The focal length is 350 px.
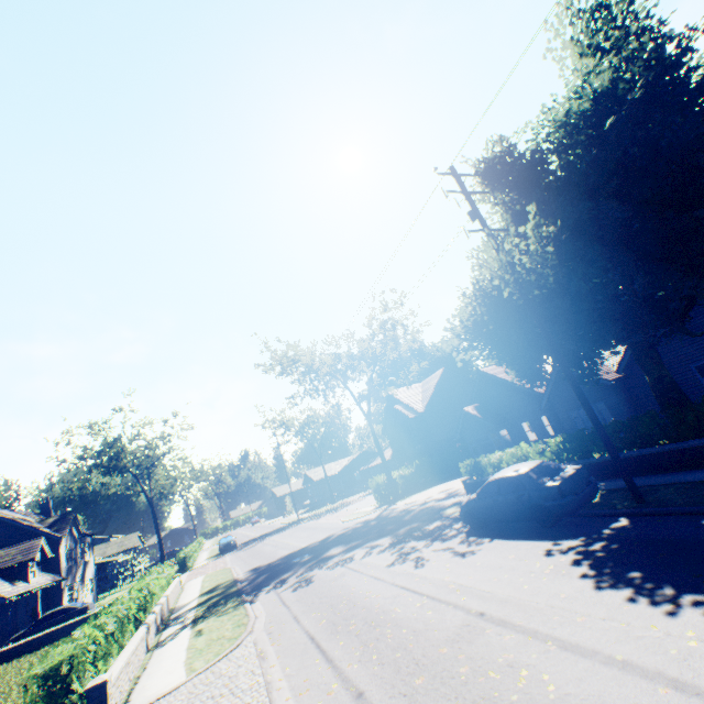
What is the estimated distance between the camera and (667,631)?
4695 mm

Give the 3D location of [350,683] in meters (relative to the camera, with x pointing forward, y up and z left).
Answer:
(6.13, -5.77, 0.03)

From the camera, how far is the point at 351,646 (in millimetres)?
7441

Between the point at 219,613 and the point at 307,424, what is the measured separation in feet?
152

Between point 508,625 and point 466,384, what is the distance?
128ft

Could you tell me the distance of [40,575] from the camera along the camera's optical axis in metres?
28.3

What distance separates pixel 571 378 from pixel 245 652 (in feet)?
38.0

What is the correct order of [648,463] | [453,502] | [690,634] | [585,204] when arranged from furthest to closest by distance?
[453,502], [648,463], [585,204], [690,634]

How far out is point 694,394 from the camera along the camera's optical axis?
59.3 ft

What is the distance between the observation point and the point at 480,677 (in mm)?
5129

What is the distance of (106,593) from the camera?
44688 millimetres

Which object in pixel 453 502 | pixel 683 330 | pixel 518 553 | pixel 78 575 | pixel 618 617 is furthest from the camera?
pixel 78 575

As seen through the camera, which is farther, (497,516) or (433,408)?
(433,408)

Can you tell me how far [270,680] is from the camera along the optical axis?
7.24 m

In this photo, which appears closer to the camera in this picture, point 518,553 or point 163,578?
point 518,553

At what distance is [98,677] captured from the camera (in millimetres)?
8008

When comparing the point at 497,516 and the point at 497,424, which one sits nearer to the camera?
the point at 497,516

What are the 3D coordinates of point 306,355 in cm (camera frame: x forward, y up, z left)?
(3306, -36, 429)

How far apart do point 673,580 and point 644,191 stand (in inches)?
358

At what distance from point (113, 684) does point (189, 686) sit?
191 centimetres

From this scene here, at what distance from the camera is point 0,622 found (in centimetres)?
2588

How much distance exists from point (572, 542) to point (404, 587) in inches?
176

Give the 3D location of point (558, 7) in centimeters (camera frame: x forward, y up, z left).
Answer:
(953, 934, -558)
